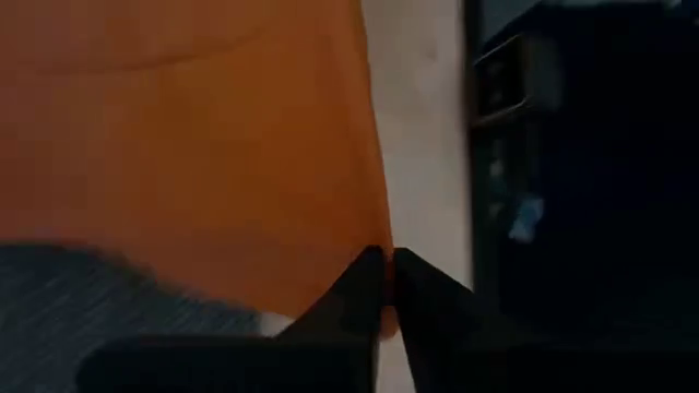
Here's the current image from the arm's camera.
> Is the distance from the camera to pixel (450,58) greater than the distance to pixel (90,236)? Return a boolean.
True
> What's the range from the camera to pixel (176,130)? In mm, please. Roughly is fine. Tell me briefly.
The camera is 170mm from pixel (176,130).
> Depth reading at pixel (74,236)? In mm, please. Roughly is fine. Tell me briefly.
Maybe 150mm.
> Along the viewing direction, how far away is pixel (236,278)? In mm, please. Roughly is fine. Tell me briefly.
It's about 169mm away.
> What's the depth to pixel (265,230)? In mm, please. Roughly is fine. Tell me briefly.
Looks like 175mm.
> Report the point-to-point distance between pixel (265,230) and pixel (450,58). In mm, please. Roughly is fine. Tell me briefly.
173mm or so.
